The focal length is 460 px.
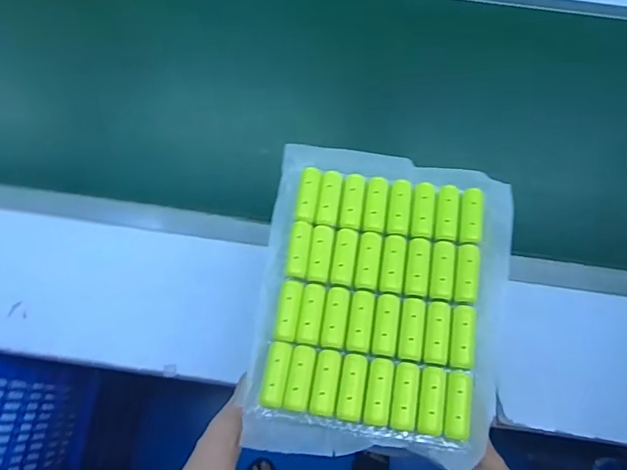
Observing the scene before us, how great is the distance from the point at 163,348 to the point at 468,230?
55.1cm

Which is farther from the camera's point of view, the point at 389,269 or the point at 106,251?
the point at 106,251

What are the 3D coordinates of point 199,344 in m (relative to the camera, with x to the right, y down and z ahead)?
(-0.199, 0.192, 0.820)

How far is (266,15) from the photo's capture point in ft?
3.445

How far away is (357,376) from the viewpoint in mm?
558

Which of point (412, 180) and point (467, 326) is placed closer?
point (467, 326)

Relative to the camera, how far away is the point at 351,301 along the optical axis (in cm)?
59.5

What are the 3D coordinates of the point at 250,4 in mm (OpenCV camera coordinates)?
(-138, -509, 1041)

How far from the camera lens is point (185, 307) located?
0.860 m

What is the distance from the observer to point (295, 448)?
570mm

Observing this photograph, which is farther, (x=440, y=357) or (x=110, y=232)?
(x=110, y=232)

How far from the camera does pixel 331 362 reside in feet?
1.867

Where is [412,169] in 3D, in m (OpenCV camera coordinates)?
(0.146, -0.096, 0.677)

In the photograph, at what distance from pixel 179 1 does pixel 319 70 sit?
338 millimetres

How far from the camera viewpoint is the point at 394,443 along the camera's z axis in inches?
22.04

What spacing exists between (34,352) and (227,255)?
1.179 ft

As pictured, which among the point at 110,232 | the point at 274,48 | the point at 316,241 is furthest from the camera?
the point at 274,48

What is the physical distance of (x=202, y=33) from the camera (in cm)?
106.2

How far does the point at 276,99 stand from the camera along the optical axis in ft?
3.638

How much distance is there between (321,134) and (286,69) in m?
0.169

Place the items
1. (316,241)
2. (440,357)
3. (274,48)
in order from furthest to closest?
(274,48) > (316,241) > (440,357)

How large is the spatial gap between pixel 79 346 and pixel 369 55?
0.843 meters

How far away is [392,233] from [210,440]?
348mm
